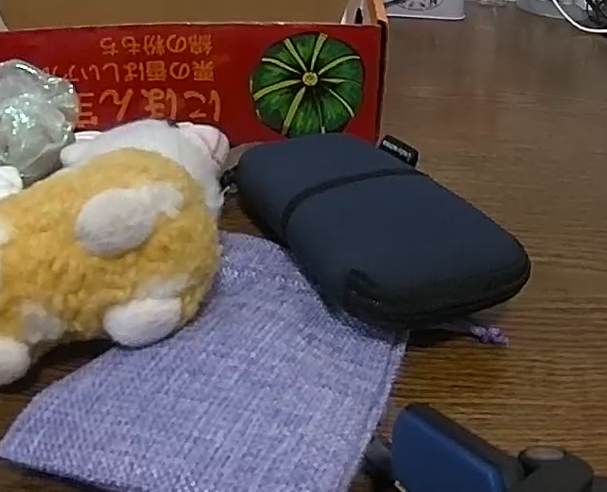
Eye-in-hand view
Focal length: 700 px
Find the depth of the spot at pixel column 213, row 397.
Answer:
187 millimeters
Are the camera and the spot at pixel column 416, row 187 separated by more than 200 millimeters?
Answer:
yes
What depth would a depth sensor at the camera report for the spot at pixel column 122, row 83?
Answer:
354 millimeters
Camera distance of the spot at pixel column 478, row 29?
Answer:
627 millimeters
